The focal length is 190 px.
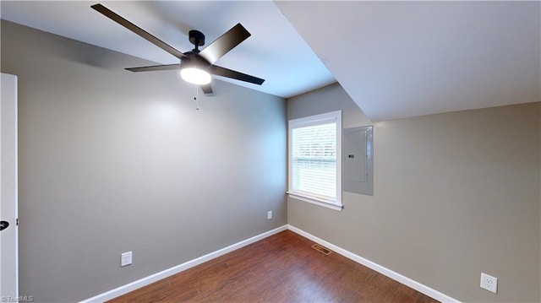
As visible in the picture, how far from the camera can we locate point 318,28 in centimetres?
121

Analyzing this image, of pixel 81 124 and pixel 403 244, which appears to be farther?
pixel 403 244

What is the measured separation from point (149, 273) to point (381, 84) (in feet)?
9.72

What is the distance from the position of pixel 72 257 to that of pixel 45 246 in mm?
214

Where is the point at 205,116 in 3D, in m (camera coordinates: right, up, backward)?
(-0.83, 0.45, -2.46)

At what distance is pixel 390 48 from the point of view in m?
1.25

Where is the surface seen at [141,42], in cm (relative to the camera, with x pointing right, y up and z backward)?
(-117, 99, -173)

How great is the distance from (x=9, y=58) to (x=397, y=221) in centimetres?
375

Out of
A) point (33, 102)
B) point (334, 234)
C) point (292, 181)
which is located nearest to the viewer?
point (33, 102)

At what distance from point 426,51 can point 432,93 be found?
53 cm

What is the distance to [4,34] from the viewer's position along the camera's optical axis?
1435mm

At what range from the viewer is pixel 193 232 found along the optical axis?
7.69ft

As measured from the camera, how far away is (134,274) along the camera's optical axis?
6.41ft

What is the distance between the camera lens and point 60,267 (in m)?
1.62

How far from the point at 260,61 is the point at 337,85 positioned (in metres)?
1.20

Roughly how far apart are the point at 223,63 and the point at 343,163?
1958 mm

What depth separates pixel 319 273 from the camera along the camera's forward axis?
86.8 inches

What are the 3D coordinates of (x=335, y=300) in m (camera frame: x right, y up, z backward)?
(0.61, -1.42, -1.81)

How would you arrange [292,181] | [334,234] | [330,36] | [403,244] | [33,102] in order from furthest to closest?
[292,181]
[334,234]
[403,244]
[33,102]
[330,36]

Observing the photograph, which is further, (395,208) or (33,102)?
(395,208)

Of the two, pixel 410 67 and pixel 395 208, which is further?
pixel 395 208

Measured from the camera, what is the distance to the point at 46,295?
1566 mm

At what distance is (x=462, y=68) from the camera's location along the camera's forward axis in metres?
1.26
